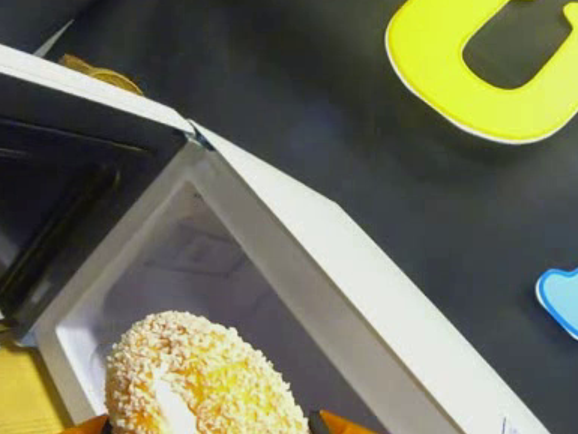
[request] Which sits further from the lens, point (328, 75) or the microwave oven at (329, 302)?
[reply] Point (328, 75).
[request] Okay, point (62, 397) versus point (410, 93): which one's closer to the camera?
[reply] Point (62, 397).
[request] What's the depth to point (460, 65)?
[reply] Approx. 0.597 m.
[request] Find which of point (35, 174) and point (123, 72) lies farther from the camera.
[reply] Point (123, 72).
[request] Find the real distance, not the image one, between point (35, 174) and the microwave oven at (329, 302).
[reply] Approx. 0.163 m.
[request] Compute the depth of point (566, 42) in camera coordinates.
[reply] Approx. 0.544 m.
